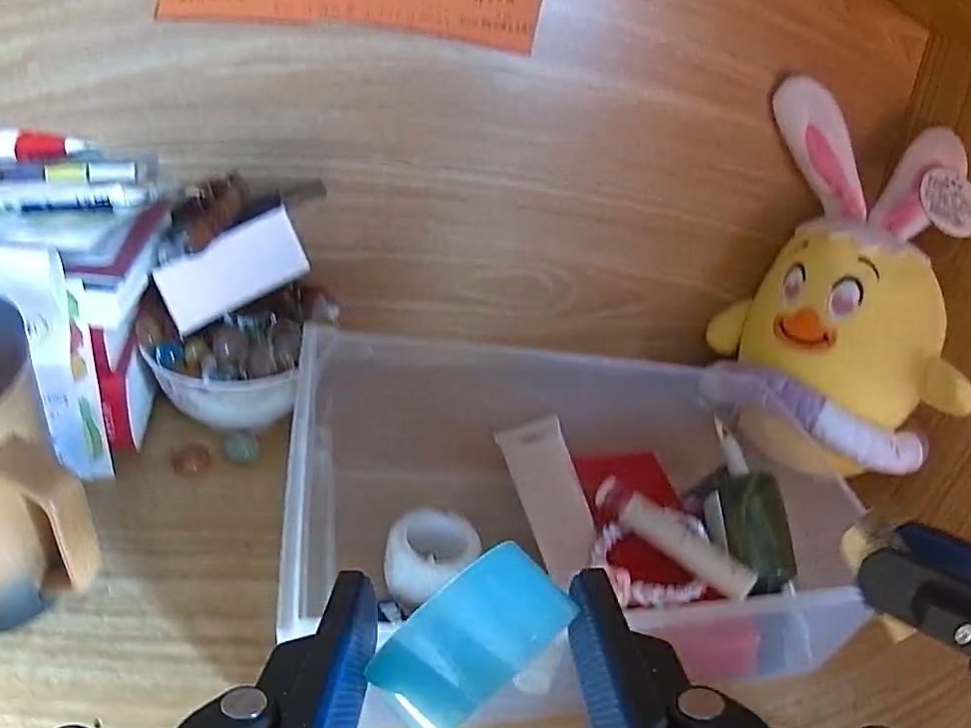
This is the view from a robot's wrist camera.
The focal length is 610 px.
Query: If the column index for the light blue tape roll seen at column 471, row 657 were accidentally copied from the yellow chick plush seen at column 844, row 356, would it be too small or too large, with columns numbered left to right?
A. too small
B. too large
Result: B
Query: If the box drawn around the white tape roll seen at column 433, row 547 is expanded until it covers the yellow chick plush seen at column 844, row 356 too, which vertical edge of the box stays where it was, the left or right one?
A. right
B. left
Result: B
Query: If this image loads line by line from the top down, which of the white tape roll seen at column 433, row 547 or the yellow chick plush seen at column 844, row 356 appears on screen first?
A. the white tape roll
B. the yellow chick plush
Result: B
